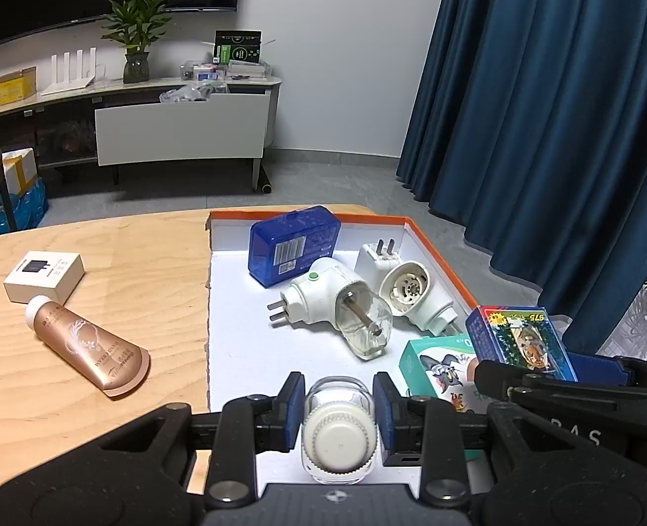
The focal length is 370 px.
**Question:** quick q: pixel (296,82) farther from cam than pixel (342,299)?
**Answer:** Yes.

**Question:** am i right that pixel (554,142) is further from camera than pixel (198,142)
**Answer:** No.

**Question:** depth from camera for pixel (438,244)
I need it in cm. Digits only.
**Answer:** 132.1

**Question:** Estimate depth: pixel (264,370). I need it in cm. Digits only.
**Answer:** 27.1

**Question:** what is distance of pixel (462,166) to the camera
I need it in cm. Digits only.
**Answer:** 139.5

